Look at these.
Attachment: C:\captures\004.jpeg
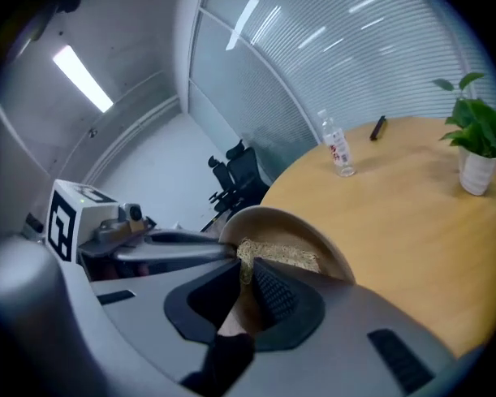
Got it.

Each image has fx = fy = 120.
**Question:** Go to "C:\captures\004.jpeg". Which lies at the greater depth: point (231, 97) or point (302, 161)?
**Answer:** Point (231, 97)

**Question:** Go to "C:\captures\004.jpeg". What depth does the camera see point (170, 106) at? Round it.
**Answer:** 2.0 metres

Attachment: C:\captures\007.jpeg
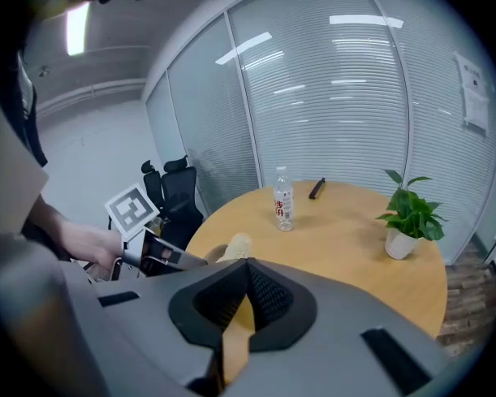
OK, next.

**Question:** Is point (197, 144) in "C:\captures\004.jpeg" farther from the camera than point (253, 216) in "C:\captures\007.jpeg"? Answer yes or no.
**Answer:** Yes

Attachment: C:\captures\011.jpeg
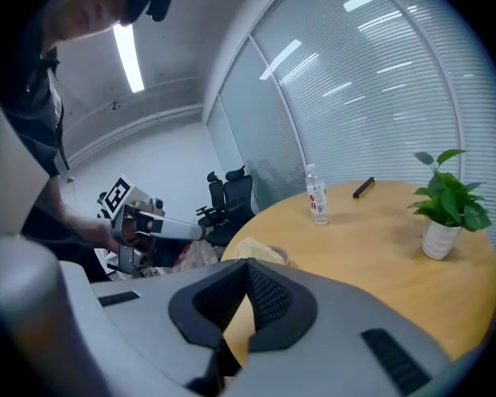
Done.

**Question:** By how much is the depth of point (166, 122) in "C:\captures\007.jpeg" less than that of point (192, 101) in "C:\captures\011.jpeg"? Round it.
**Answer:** 0.7 metres

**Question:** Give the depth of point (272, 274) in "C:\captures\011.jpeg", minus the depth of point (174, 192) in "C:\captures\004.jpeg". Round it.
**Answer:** -2.4 metres

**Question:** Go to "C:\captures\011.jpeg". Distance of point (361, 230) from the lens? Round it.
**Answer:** 0.3 metres

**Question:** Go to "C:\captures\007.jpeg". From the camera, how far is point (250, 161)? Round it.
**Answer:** 1.1 metres

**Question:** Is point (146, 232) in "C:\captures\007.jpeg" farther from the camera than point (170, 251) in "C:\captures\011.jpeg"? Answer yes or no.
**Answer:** No

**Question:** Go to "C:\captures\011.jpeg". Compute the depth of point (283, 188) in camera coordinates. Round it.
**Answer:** 1.4 metres

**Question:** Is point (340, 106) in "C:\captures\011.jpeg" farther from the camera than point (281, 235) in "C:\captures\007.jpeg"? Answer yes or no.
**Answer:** Yes

